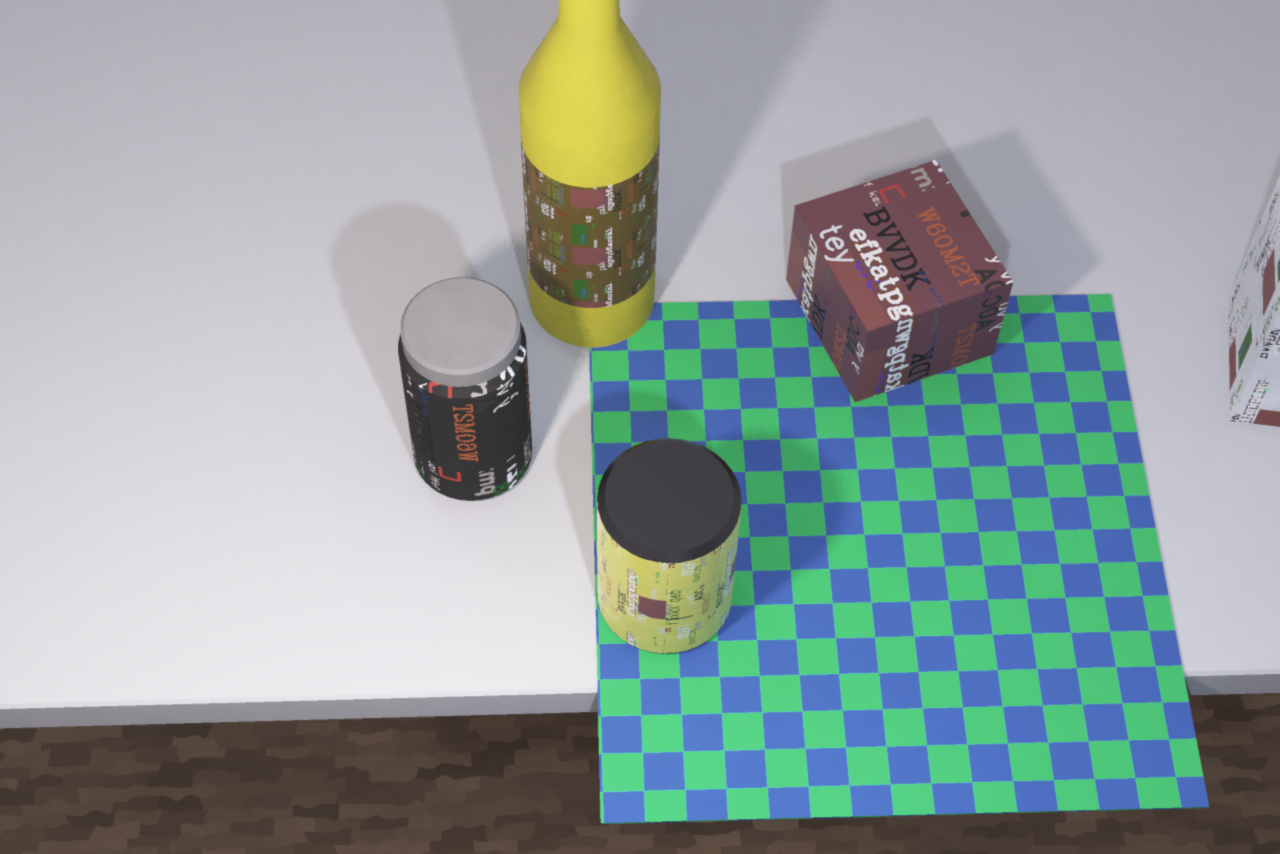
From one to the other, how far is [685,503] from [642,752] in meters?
0.14

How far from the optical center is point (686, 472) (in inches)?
42.51

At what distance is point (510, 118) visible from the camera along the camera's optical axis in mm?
1354

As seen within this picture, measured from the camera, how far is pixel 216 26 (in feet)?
4.57

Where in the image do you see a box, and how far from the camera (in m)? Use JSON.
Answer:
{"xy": [897, 280], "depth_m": 1.193}

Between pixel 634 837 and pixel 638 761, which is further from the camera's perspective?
pixel 634 837

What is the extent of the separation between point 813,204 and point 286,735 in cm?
109.3

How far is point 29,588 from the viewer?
1.17m

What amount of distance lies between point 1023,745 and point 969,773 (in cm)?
3.4

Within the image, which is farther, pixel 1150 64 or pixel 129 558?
pixel 1150 64

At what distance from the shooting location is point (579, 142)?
109.9 cm

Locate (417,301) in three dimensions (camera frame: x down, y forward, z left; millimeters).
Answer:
(-66, 1112, 118)

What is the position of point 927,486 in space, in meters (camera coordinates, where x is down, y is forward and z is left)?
(0.034, 1.206, -0.165)

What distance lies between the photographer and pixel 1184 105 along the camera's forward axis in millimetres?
1367

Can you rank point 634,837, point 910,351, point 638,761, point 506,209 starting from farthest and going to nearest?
1. point 634,837
2. point 506,209
3. point 910,351
4. point 638,761

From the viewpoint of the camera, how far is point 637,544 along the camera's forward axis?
1.06 m

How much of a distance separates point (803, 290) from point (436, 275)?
0.22m

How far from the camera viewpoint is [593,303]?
1.22 meters
